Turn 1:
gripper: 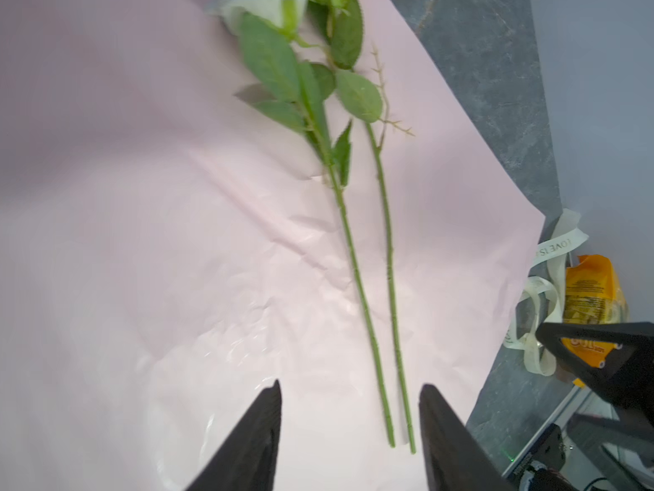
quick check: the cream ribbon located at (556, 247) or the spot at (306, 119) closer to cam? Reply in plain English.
The spot at (306, 119) is closest.
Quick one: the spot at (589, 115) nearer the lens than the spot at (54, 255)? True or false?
false
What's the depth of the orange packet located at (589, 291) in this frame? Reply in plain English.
Maybe 0.40 meters.
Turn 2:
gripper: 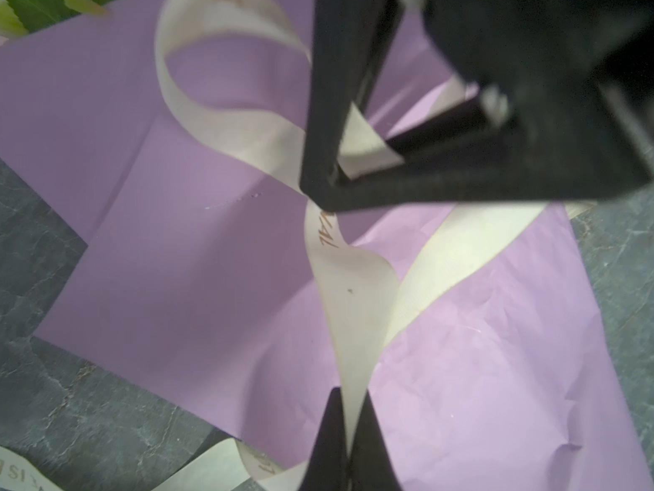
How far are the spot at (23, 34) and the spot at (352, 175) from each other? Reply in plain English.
approx 0.18 meters
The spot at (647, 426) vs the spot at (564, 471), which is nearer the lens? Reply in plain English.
The spot at (564, 471).
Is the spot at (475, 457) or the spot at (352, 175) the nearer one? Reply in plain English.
The spot at (352, 175) is closer.
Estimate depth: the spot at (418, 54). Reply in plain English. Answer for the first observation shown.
It's 0.31 meters away.
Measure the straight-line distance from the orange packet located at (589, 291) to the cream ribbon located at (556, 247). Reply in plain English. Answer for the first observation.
My estimate is 0.08 meters.
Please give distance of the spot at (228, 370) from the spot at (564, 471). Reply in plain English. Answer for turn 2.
My estimate is 0.18 meters.
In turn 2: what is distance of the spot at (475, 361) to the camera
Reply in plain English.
Somewhere near 0.14 meters.
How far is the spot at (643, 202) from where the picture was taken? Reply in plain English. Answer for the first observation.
It's about 0.39 meters away.
